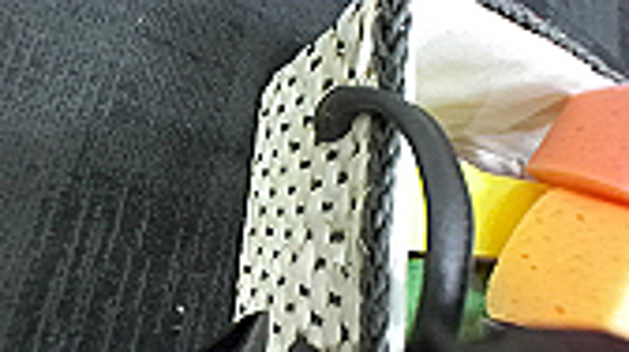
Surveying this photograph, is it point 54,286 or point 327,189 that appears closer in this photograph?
point 327,189

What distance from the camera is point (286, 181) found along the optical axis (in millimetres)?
224

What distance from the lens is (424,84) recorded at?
26.0 cm

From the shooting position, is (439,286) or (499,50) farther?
(499,50)

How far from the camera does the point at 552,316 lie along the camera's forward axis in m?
0.193

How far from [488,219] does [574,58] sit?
123 mm

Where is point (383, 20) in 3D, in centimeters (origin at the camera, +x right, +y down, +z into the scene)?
(3.5, -7.9, 16.0)

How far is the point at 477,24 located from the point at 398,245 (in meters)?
0.144

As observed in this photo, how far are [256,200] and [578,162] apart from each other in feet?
0.735

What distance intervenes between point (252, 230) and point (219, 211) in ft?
0.109

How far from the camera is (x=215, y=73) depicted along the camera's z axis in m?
0.284

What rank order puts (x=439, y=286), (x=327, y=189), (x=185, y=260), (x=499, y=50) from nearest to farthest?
1. (x=439, y=286)
2. (x=327, y=189)
3. (x=499, y=50)
4. (x=185, y=260)

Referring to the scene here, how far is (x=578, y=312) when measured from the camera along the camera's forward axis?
18.5 cm

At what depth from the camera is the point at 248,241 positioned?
0.265 metres

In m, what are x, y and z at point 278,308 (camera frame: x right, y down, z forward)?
(-0.019, 0.076, 0.206)

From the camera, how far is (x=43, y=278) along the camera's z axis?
215 mm

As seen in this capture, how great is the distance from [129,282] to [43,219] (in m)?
0.069

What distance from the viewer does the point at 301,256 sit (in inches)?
7.60

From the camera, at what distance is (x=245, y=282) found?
25.8 centimetres

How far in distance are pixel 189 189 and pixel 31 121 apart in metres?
0.109

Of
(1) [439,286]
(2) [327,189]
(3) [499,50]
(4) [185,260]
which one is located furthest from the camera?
(4) [185,260]

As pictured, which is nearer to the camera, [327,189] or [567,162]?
[327,189]

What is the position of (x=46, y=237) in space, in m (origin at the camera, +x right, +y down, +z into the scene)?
(-0.172, 0.034, 0.218)
